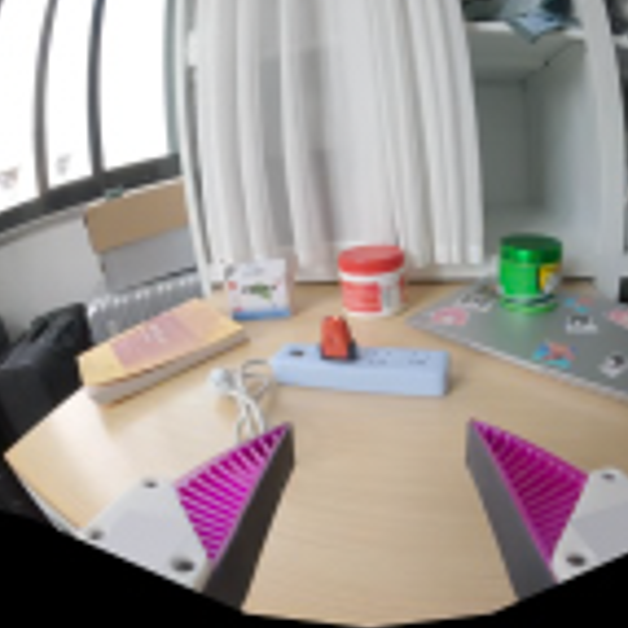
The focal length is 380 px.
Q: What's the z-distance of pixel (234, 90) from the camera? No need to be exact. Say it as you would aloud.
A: five hundred sixty-three millimetres
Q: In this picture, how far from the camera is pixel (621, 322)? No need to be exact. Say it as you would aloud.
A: three hundred sixty-three millimetres
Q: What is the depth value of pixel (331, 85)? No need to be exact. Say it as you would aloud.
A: five hundred fifty-nine millimetres
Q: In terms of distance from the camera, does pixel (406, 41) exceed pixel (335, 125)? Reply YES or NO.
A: NO
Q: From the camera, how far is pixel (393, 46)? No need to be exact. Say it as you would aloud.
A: four hundred fifty-three millimetres
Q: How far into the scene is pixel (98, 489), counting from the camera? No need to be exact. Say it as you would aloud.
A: two hundred eighty-nine millimetres
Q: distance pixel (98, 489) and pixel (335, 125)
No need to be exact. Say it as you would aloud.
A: six hundred eleven millimetres
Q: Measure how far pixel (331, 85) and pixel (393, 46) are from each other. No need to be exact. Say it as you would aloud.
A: one hundred thirty-six millimetres
